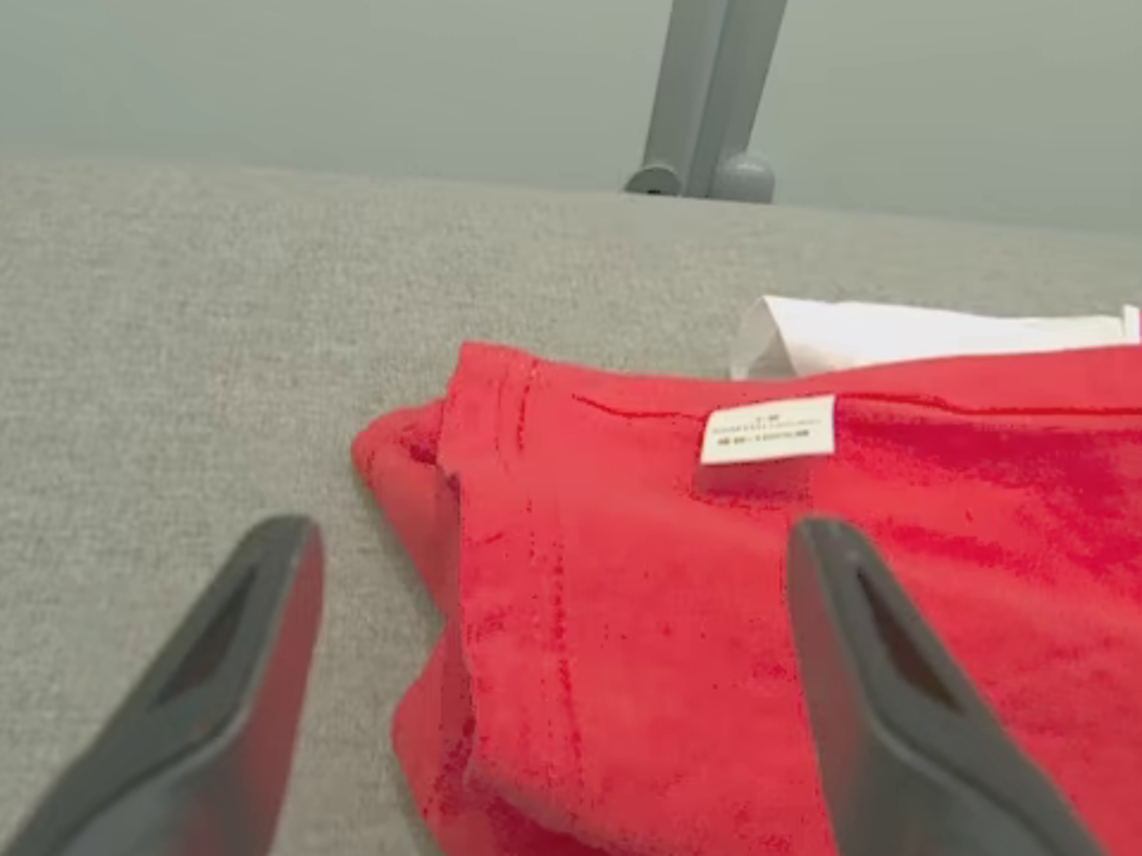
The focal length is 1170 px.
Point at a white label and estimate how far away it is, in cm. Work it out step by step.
Pixel: (778, 428)
Opposite edges: (704, 437), (832, 424)
Apparent size = sqrt((832 - 704)**2 + (437 - 424)**2) = 129 px
Real size ~ 2.7 cm
Distance from the camera = focal length * real size / apparent size = 1170 * 2.7 / 129 = 24.5 cm
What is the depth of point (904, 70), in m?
0.682
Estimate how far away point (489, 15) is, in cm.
63.0
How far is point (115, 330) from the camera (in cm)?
29.4
